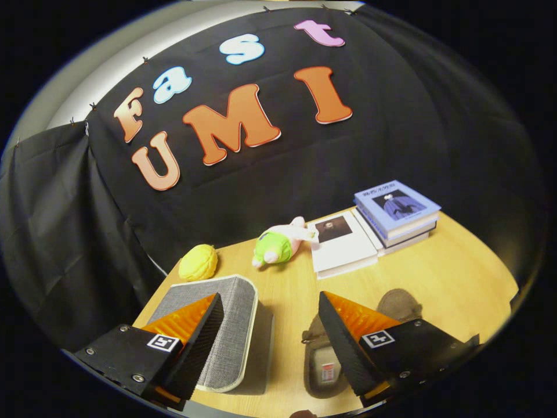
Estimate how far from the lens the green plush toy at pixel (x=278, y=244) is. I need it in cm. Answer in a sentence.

Along the camera's viewing axis, the green plush toy at pixel (x=278, y=244) is 49.5 centimetres out.

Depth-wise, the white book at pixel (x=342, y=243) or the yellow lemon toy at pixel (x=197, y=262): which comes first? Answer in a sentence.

Looking at the white book at pixel (x=342, y=243) and the yellow lemon toy at pixel (x=197, y=262), the camera sits closer to the white book.

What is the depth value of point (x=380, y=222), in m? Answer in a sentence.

In camera coordinates, point (x=380, y=222) has a depth of 0.399 metres.

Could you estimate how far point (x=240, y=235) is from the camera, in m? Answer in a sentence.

Point (x=240, y=235) has a depth from the camera of 0.893 metres.

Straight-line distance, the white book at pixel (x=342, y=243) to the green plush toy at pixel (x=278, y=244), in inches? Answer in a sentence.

Measured point to point, the white book at pixel (x=342, y=243) and the green plush toy at pixel (x=278, y=244) are 6.7 inches apart.

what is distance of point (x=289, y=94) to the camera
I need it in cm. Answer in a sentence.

Point (x=289, y=94) sits 61.1 centimetres from the camera.

